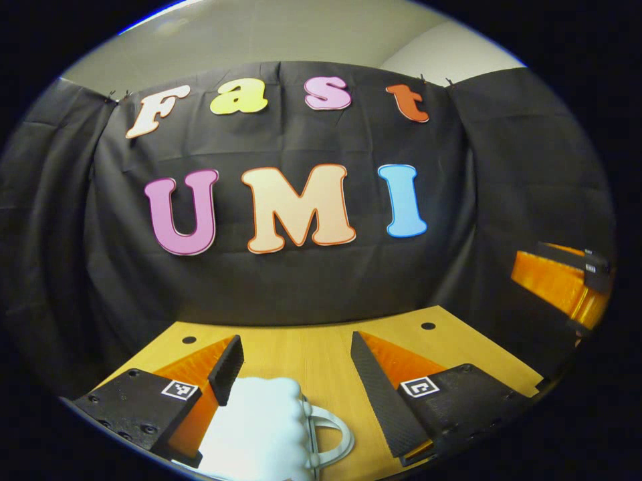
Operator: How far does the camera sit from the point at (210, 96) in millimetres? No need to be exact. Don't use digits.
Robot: Five hundred forty-nine millimetres
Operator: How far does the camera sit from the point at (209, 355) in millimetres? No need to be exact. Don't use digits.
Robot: Ninety-three millimetres
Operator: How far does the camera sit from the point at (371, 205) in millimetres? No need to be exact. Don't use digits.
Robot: Six hundred seventy-five millimetres
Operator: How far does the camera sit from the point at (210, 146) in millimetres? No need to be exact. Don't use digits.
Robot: Five hundred seventy-eight millimetres
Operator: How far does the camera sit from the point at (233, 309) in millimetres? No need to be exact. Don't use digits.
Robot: Six hundred fifty-one millimetres
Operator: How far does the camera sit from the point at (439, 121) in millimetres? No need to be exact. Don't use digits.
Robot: Six hundred seventy-nine millimetres
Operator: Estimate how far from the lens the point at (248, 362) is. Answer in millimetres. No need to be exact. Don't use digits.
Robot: Four hundred fifty-six millimetres
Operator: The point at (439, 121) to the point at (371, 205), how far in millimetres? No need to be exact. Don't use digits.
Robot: Five hundred seventy-four millimetres
